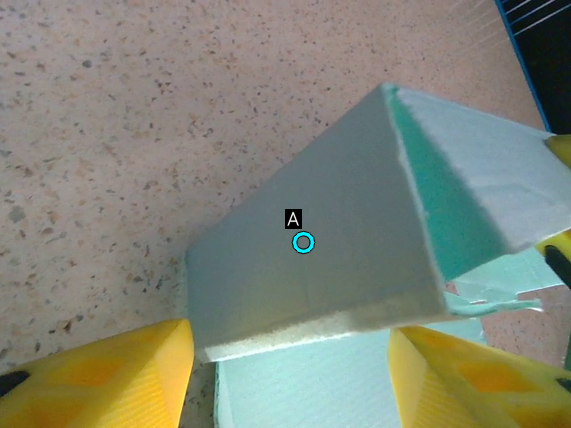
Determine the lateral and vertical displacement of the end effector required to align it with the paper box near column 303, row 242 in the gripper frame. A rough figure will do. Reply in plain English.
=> I'd say 0.00 m right and 0.03 m up.
